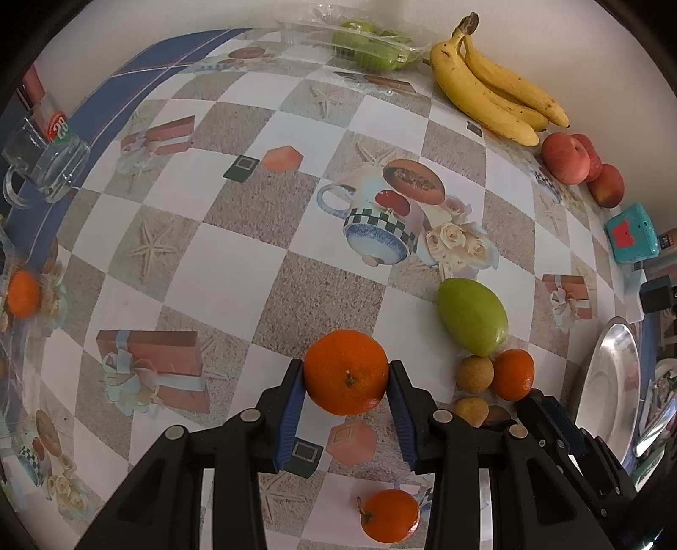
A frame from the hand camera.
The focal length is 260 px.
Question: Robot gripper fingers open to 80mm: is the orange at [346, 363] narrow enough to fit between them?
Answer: yes

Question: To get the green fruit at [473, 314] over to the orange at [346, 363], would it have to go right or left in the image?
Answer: left

